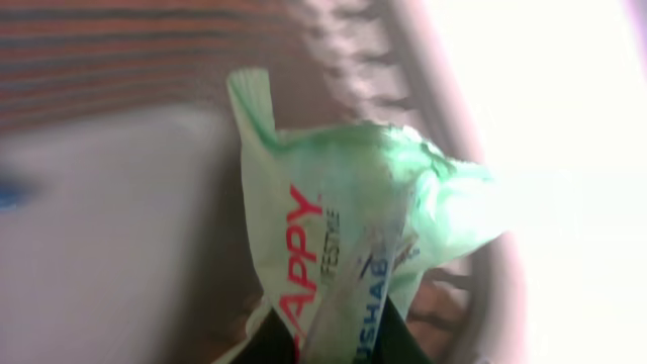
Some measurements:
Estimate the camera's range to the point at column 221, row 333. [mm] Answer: around 324 millimetres
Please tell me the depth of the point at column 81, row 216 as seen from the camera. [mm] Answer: around 278 millimetres
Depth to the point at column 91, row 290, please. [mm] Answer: around 271 millimetres
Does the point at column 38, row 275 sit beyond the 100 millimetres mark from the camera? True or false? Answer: true
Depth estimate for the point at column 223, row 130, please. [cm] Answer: around 38 centimetres
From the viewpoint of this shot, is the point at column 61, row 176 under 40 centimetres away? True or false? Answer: true
